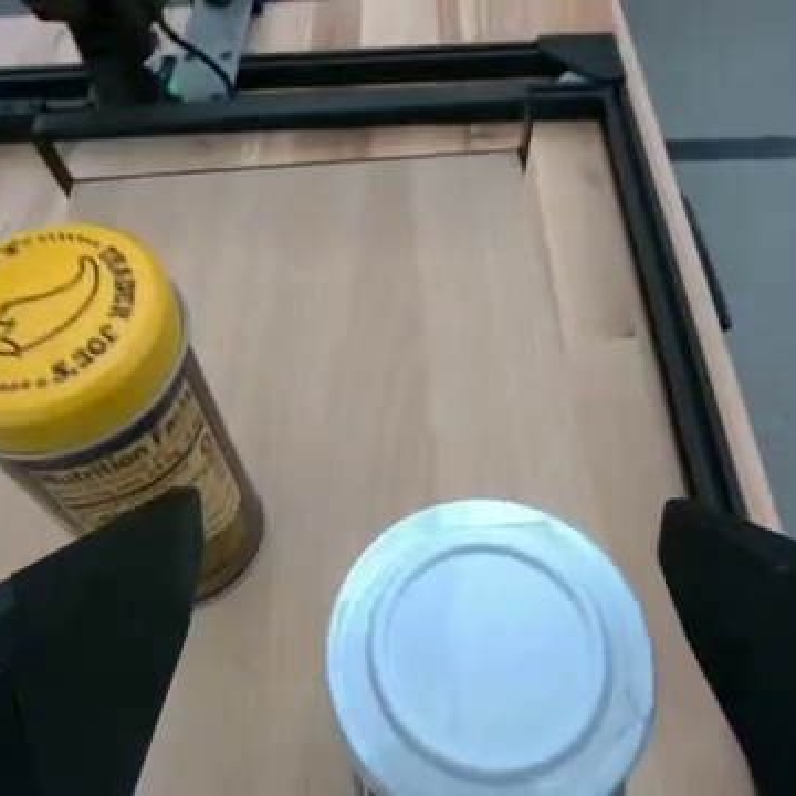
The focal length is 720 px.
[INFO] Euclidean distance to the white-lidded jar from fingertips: 2.0 cm
